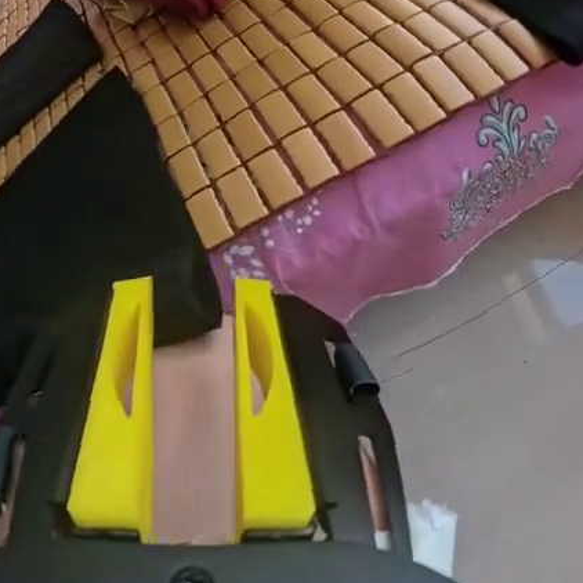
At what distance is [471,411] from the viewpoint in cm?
71.6

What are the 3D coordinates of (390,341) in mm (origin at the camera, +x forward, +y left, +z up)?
(789, -203, -101)

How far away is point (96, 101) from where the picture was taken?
332mm

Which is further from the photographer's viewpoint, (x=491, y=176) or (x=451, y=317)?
(x=451, y=317)

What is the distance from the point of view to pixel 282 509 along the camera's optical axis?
0.06 meters

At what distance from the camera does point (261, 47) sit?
0.30 meters

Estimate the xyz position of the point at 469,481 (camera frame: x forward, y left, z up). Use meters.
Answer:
(0.680, -0.360, -0.359)

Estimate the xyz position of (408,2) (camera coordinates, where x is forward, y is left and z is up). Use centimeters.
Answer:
(27.0, -11.2, 23.6)

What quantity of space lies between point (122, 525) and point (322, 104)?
282mm

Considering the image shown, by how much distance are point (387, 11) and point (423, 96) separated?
96 mm

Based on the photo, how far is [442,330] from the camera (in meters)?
0.77

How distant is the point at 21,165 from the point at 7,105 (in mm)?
149

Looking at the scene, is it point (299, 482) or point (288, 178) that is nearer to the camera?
point (299, 482)

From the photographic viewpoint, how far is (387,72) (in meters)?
0.26

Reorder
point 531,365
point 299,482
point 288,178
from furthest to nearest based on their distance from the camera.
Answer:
point 531,365
point 288,178
point 299,482

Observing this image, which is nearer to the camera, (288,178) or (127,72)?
(288,178)

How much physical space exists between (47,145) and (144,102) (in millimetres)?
124

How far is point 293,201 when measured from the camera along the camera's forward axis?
0.852 feet

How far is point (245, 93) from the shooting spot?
0.29m

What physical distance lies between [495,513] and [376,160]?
0.73 meters

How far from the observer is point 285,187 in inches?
10.29

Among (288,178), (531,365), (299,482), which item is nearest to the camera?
(299,482)

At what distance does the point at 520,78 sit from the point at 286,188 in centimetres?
19.6
